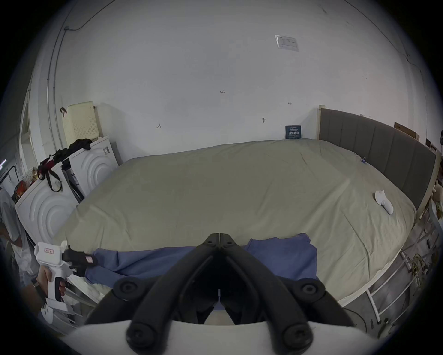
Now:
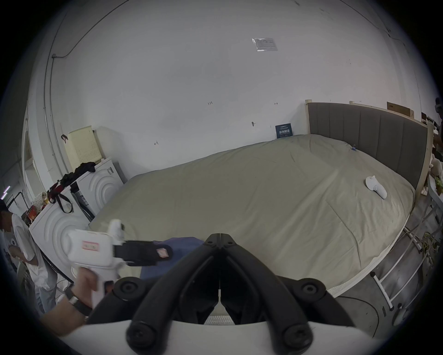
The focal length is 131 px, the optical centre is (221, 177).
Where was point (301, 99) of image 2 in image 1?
[315, 104]
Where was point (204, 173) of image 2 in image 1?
[209, 164]
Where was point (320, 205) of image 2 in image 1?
[335, 213]
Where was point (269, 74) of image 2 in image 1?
[287, 74]
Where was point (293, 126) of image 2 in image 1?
[303, 129]
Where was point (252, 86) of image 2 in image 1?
[268, 81]
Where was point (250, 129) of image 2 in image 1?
[260, 125]
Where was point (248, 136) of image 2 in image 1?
[257, 132]
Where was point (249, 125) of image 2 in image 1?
[259, 121]
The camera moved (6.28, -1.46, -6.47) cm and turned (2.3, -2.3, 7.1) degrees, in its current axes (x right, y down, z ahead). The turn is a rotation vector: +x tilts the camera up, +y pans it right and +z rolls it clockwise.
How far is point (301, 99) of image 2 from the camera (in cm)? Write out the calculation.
Same point in image 1: (315, 104)
Lens distortion: too large to triangulate
Depth by eye: about 101.1 cm
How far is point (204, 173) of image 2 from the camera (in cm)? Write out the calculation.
Same point in image 1: (209, 164)
Lens distortion: small
Without the rotation = (209, 164) rotated by (-2.3, 2.3, -7.1) degrees = (213, 171)
Disparity in x = 213 - 204 = 9 px, too small to triangulate
Depth by eye: about 84.3 cm
